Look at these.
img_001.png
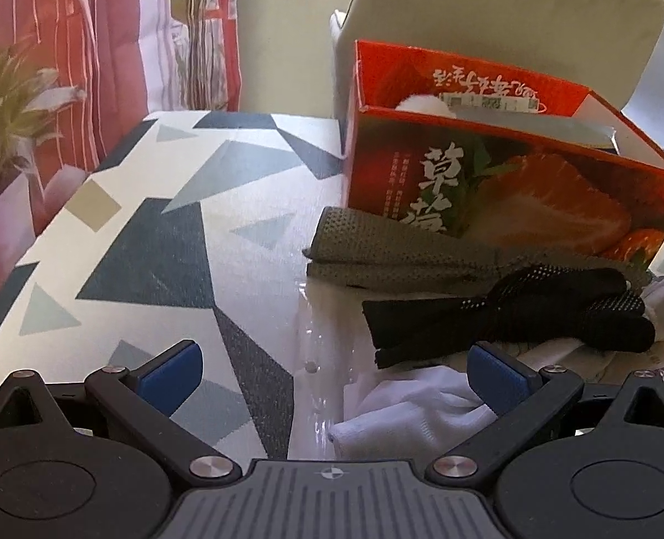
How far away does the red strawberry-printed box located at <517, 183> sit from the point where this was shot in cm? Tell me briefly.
The red strawberry-printed box located at <517, 183> sits about 27.3 centimetres away.
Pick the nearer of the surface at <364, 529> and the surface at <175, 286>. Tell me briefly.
Looks like the surface at <364, 529>.
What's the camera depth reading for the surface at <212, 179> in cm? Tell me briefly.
Somewhere near 40.9 centimetres.
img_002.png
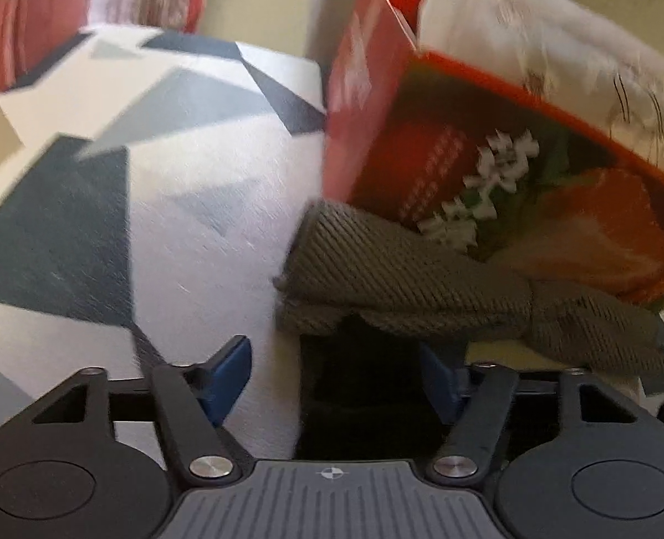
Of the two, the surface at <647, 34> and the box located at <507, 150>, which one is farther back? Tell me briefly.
The surface at <647, 34> is further.
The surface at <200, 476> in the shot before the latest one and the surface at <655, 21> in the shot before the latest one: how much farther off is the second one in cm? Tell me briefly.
The surface at <655, 21> in the shot before the latest one sits 28.9 centimetres further back.
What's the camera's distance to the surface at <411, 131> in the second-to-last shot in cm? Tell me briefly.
Depth: 25.5 centimetres.
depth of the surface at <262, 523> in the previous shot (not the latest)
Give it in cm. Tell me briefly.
It's 4.9 centimetres away.
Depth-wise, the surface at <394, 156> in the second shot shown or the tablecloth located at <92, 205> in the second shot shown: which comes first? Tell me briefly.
The surface at <394, 156> in the second shot shown is closer to the camera.
